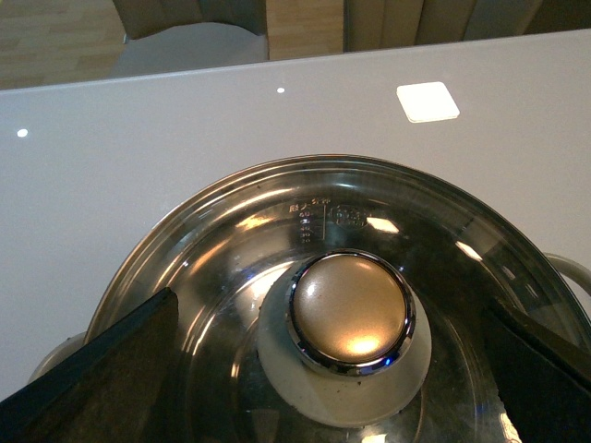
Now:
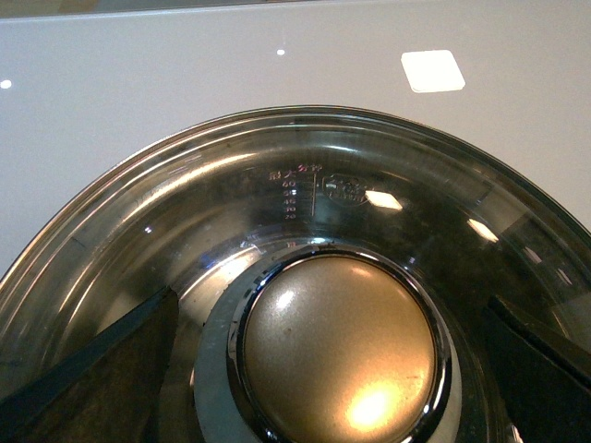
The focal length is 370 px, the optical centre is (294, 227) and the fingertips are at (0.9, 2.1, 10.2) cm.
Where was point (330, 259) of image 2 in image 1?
[342, 257]
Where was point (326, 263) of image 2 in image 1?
[340, 259]
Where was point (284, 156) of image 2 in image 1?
[301, 193]
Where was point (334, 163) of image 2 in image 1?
[339, 197]
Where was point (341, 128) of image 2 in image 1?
[343, 170]
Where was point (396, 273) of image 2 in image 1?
[384, 264]
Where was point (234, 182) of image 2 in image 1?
[263, 214]
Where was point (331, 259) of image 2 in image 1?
[344, 257]
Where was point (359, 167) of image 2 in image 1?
[359, 199]
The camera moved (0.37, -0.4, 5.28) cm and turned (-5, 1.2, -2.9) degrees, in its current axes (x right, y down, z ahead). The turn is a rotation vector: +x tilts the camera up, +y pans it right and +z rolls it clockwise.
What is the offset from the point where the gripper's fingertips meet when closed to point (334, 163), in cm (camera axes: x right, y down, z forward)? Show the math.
Same point in image 1: (339, 197)
Lens distortion: small
Corrected for the turn = (339, 197) rotated by (5, -1.2, 2.9) degrees = (334, 166)
Shift in y = 166 - 163 = 3 px, too small to triangulate
Depth ≈ 18.8 cm
Right of the camera = (x - centre x) · depth / focal length = (334 - 294) · 18.8 / 370 = 2.0 cm
Down from the camera = (y - centre y) · depth / focal length = (163 - 227) · 18.8 / 370 = -3.3 cm
Offset = (right, down, depth) - fingertips = (2.0, -3.3, 18.8) - (0.9, 2.1, 10.2) = (1.1, -5.4, 8.6) cm
If I closed now, would that point be between the fingertips? no
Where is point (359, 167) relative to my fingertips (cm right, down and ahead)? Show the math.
Same point in image 1: (359, 199)
Lens distortion: small
Corrected for the turn = (359, 199) rotated by (5, -1.2, 2.9) degrees = (354, 170)
Shift in x = 354 - 359 = -5 px, too small to triangulate
Depth ≈ 18.6 cm
Right of the camera = (x - centre x) · depth / focal length = (359 - 294) · 18.6 / 370 = 3.3 cm
Down from the camera = (y - centre y) · depth / focal length = (167 - 227) · 18.6 / 370 = -3.0 cm
Offset = (right, down, depth) - fingertips = (3.3, -3.0, 18.6) - (0.9, 2.1, 10.2) = (2.4, -5.1, 8.4) cm
If I closed now, would that point be between the fingertips? no
